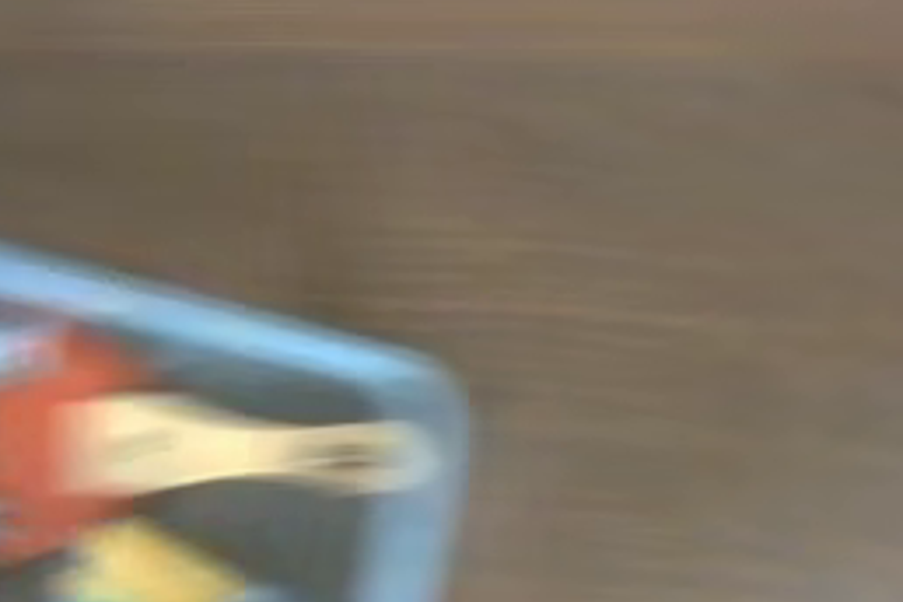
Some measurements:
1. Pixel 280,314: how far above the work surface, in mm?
It's 0mm up.
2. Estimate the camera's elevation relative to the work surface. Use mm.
The camera is at 402mm.
